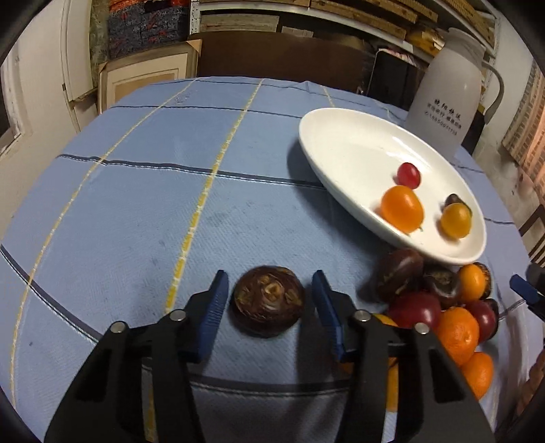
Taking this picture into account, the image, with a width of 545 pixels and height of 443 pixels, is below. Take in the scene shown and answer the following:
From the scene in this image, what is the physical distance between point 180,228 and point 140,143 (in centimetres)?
15.7

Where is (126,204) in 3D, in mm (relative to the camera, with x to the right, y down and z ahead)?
(-127, -18, 155)

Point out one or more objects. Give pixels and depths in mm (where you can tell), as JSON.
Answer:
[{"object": "tabletop", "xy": [136, 204], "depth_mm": 155}, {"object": "brown water chestnut", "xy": [267, 301]}]

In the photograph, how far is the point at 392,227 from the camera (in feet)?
0.39

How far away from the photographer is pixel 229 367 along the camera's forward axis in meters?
0.10

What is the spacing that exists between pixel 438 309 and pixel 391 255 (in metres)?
0.05

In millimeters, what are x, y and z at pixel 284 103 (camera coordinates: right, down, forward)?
(26, -215, 328)

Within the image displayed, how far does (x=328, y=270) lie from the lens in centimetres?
14.0

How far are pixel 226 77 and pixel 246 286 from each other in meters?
0.52

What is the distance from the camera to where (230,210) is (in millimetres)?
164

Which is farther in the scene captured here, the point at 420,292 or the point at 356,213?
the point at 356,213

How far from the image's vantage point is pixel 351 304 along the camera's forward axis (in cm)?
8.8

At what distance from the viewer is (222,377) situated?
0.09 metres

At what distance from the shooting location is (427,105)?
0.883 feet

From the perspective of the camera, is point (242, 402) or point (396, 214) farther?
point (396, 214)

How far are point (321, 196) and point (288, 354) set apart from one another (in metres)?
0.13

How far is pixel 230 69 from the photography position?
81.7 cm

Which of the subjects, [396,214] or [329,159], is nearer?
[396,214]
